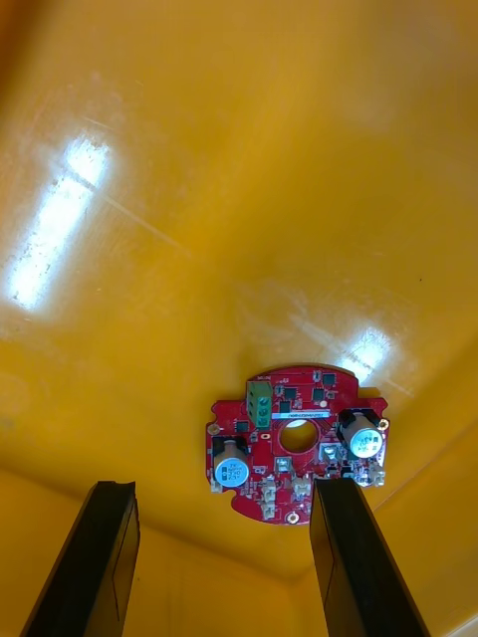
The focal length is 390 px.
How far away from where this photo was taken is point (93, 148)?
0.140 metres

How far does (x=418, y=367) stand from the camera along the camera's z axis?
0.617 ft

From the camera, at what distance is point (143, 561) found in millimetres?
208

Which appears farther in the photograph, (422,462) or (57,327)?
(422,462)

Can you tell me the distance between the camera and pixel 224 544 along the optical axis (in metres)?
0.235

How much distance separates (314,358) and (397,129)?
0.329 feet

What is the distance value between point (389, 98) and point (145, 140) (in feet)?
0.292

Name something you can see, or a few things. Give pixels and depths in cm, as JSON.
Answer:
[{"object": "red circuit board", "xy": [295, 444], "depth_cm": 19.5}]

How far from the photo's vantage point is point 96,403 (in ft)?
0.608

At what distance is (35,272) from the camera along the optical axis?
0.515ft

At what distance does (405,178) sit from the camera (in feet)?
0.496

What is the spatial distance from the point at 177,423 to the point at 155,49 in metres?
0.157

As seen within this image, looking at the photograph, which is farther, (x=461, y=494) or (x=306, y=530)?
(x=306, y=530)

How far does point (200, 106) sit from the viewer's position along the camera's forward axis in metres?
0.136

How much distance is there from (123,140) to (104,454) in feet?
0.490

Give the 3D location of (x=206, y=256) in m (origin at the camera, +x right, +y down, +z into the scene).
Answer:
(-0.009, -0.021, 0.159)

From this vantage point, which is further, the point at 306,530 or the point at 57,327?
the point at 306,530

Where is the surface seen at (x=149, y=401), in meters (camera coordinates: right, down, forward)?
(-0.038, 0.044, 0.187)
